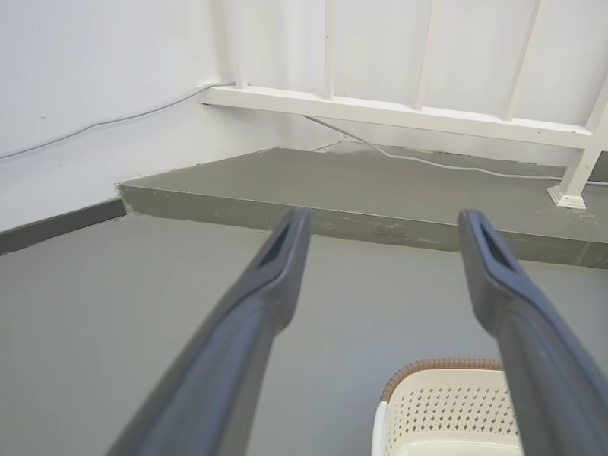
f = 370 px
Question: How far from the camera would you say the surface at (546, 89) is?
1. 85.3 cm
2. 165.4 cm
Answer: 1

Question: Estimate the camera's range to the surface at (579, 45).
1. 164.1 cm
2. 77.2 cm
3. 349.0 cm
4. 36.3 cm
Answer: 2

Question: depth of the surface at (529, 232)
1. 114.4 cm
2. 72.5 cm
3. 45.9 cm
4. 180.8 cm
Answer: 2

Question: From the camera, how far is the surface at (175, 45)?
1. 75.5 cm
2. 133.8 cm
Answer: 1

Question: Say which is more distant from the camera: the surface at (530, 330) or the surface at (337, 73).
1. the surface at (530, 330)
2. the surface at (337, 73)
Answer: 2

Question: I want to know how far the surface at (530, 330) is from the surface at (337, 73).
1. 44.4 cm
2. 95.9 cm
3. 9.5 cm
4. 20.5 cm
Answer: 2

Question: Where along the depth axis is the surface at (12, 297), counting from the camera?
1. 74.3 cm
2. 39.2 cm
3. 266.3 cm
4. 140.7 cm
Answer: 1

